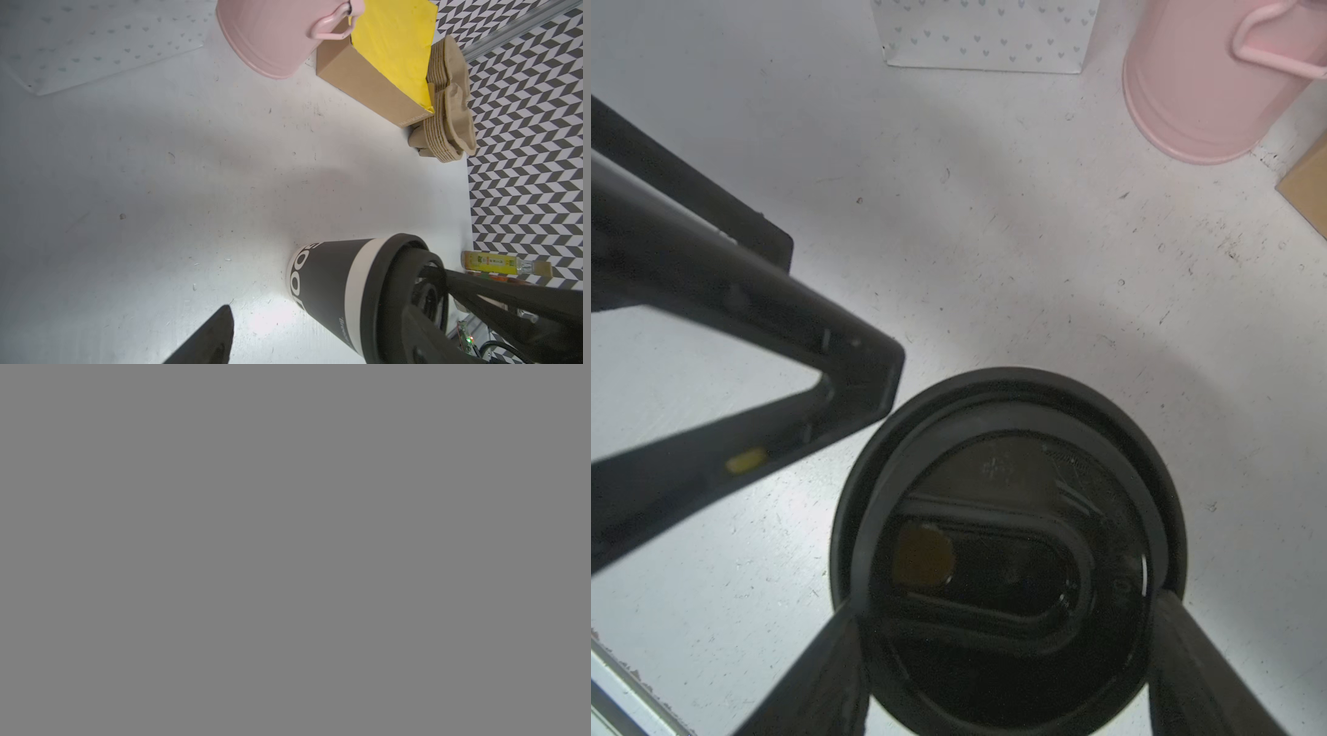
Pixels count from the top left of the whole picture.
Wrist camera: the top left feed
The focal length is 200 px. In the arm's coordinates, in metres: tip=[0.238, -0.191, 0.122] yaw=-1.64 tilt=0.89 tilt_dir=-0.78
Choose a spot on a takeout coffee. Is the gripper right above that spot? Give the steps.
Takeout coffee: at (334, 284)
Spot straight below the gripper: (233, 278)
Error right in the picture ≈ 0.041 m
Error up in the picture ≈ 0.004 m
Picture right, in the arm's axes = (cos(yaw), sin(yaw)) = (cos(-1.64), sin(-1.64)) = (-0.069, -0.998)
Picture up, in the arm's axes = (-sin(yaw), cos(yaw)) = (0.998, -0.069)
Move = error right × picture right + error up × picture up = 0.041 × (-0.069, -0.998) + 0.004 × (0.998, -0.069) = (0.001, -0.041) m
Target = tip + move = (0.238, -0.191) + (0.001, -0.041) = (0.239, -0.232) m
Length of the move = √(0.001² + (-0.041)²) = 0.041 m
Lined up (within 0.02 m)? 0.041 ≥ 0.02, so no
